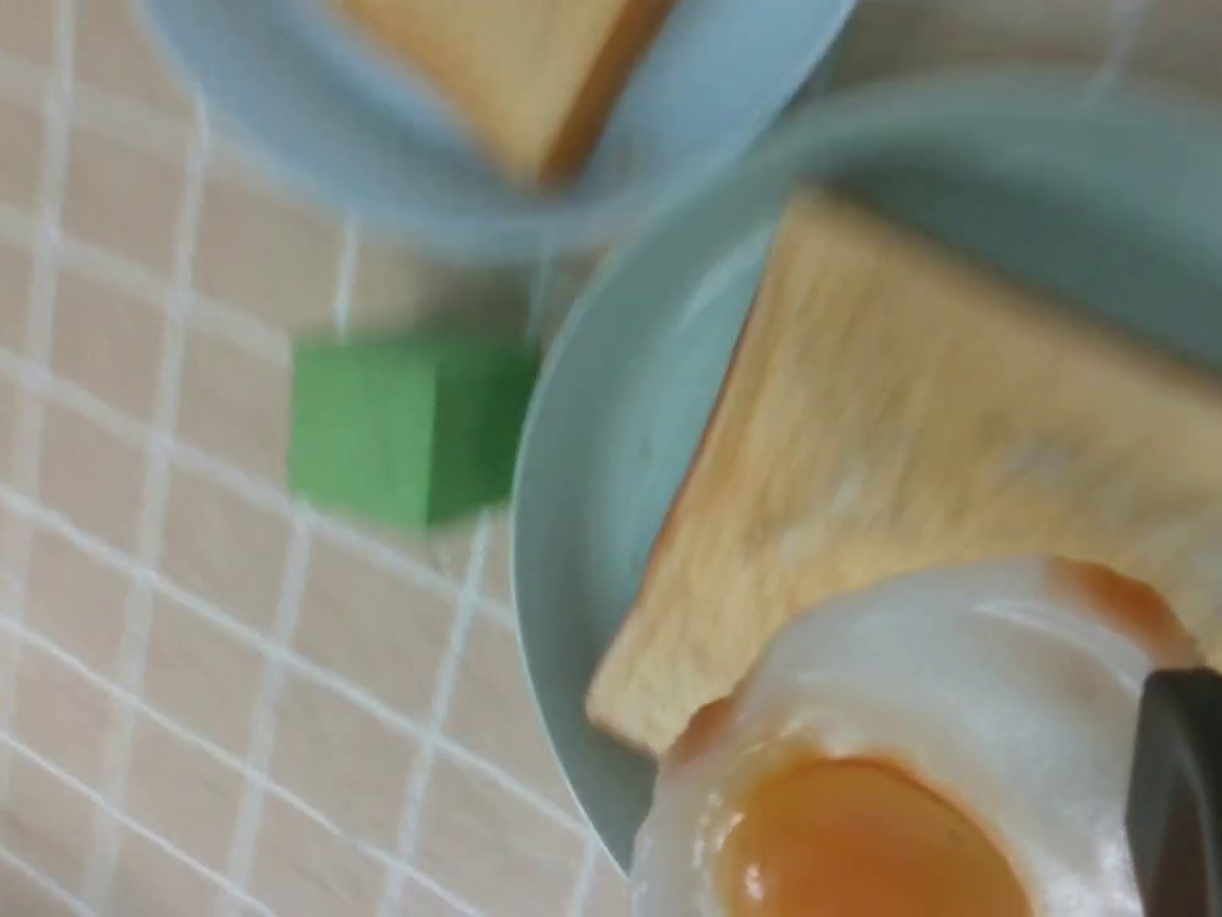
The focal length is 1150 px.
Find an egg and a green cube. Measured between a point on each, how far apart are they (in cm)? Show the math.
Egg: at (918, 739), depth ~ 12.7 cm
Green cube: at (402, 427), depth ~ 22.9 cm
Offset in the image plane ~ 9.7 cm
Depth offset = 22.9 - 12.7 = 10.2 cm
Distance = sqrt(offset in the image plane**2 + depth offset**2) = sqrt(9.7**2 + 10.2**2) = 14.1 cm
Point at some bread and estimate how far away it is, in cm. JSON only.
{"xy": [1007, 460], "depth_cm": 19.3}
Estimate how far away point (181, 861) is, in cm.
33.4
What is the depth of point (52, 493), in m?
0.328
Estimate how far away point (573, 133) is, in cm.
22.5
